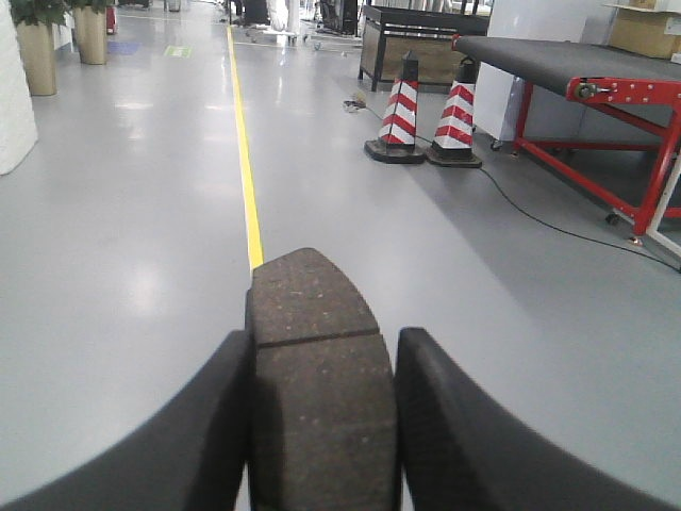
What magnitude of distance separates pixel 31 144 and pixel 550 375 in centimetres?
294.7

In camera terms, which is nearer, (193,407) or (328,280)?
(193,407)

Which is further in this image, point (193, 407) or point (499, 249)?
point (499, 249)

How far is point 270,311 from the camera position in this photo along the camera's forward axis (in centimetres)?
12.7

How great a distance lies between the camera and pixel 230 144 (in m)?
3.46

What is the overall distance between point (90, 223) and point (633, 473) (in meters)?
2.17

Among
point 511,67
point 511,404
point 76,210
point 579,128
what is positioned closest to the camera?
point 511,404

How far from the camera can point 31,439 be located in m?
1.28

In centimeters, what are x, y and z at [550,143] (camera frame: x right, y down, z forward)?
(160.5, -64.2, 379.6)

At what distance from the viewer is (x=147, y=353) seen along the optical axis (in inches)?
62.53

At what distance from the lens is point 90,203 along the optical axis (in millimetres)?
2483

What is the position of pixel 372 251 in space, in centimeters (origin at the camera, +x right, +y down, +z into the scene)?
(20.0, 8.7, 232.1)

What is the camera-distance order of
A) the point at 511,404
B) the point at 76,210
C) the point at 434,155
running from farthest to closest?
the point at 434,155, the point at 76,210, the point at 511,404

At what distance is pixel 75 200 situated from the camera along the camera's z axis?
250.7 centimetres

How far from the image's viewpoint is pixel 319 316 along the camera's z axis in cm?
12.7

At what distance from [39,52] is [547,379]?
4088mm

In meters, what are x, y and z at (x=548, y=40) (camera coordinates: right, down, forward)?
(1.437, -1.246, 3.436)

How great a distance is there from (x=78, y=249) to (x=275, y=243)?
0.79m

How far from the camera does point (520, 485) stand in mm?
69

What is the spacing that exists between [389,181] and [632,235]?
4.252 feet

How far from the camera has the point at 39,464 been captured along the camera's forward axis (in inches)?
48.19

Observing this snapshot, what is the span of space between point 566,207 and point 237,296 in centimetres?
205.8
